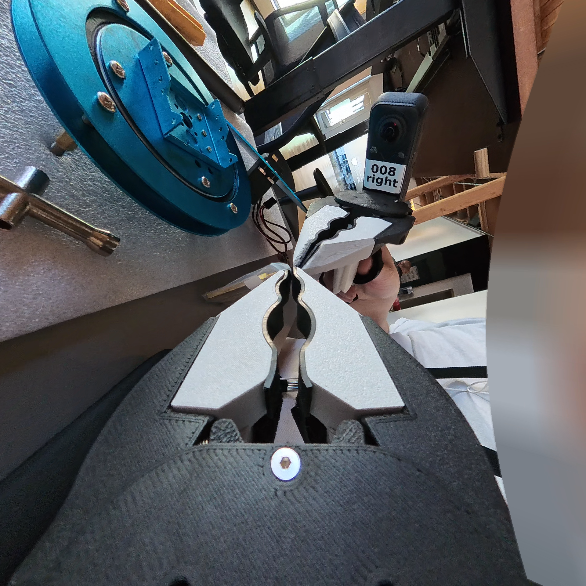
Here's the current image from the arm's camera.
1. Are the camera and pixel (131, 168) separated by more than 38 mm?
yes
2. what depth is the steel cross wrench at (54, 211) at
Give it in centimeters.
Approximately 8.7 cm.
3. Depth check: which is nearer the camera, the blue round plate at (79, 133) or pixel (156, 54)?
The blue round plate at (79, 133).
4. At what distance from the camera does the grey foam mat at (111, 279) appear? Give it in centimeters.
Roughly 10.6 cm from the viewpoint.
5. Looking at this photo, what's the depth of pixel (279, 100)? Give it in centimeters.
The camera is 62.5 cm from pixel (279, 100).
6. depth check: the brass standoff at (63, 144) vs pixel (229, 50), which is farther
Pixel (229, 50), by depth.
